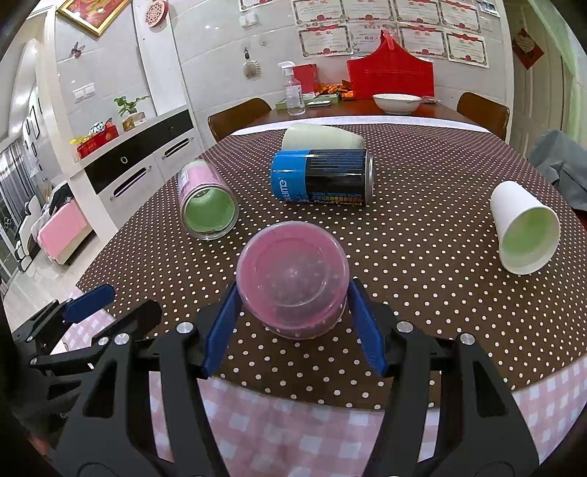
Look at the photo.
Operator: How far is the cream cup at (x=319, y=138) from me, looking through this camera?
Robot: 0.286 m
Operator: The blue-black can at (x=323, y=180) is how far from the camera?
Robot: 0.236 m
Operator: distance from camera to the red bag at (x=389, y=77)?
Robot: 0.816 m
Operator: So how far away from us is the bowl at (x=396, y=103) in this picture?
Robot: 0.574 m
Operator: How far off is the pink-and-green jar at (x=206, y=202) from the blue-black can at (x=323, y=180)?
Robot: 0.134 m
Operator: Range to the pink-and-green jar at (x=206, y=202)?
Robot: 0.246 m
